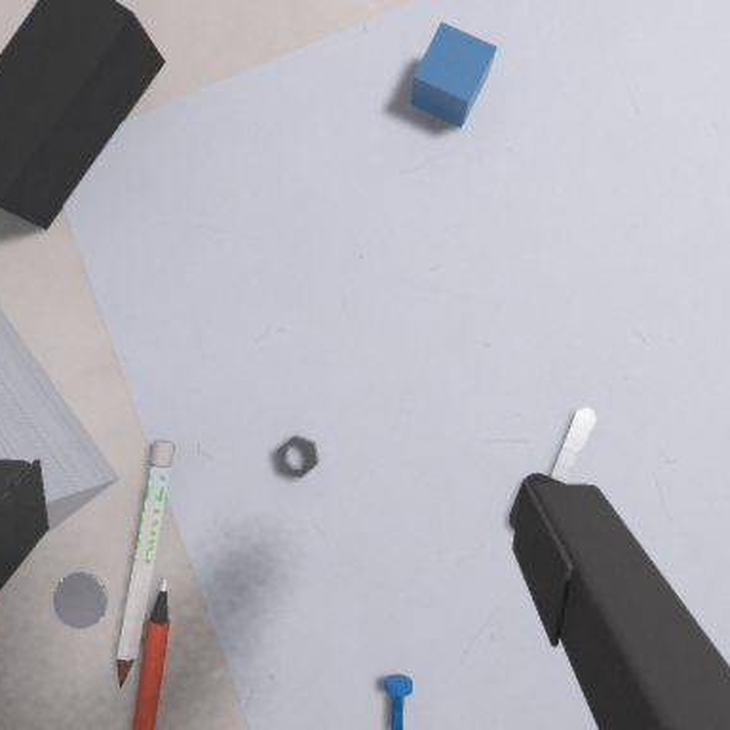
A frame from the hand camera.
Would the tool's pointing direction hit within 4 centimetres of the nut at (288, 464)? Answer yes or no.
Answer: no
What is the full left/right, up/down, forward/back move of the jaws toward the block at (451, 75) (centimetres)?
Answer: 5 centimetres to the right; 9 centimetres up; 18 centimetres forward
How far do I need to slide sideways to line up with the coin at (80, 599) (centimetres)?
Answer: 11 centimetres to the left
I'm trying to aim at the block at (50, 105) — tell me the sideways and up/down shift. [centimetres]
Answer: 11 centimetres to the left; 8 centimetres up
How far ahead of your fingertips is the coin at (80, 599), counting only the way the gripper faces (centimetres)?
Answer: 13 centimetres
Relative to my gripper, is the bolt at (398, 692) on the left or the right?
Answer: right
